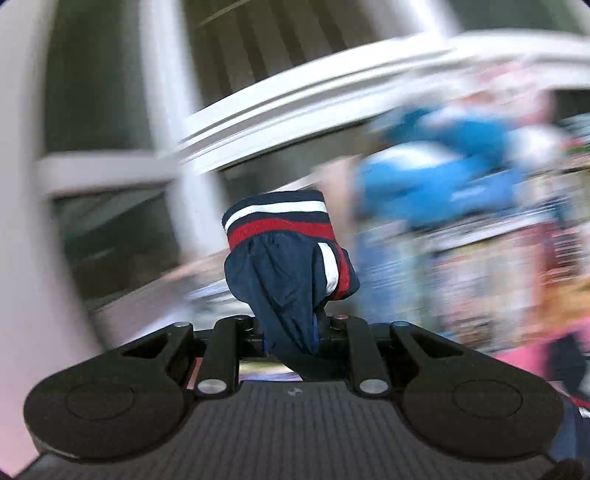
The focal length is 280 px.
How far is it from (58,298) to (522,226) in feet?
2.41

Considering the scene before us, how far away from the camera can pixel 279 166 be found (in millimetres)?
609

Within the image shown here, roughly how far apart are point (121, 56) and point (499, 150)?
868mm

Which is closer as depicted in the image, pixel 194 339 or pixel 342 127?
pixel 194 339

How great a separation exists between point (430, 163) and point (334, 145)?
23.0 centimetres

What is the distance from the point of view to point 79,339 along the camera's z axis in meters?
0.32

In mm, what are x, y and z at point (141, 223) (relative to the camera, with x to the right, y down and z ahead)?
(-325, -36, 541)

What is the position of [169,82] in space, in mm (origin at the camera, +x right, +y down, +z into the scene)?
(-322, -414, 598)

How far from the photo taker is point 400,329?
89 millimetres

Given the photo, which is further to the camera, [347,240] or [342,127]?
[342,127]

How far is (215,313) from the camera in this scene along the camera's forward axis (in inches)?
17.22

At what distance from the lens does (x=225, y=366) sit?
6.9 centimetres

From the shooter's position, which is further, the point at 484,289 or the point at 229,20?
the point at 229,20

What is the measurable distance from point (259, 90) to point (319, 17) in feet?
0.90

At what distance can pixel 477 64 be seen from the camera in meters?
0.40

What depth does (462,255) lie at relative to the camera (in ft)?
1.27

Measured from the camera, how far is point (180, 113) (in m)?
0.61

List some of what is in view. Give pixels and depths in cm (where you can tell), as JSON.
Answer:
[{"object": "red-and-white striped cuff", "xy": [280, 222]}, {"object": "blue plush toy", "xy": [443, 177], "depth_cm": 37.0}]
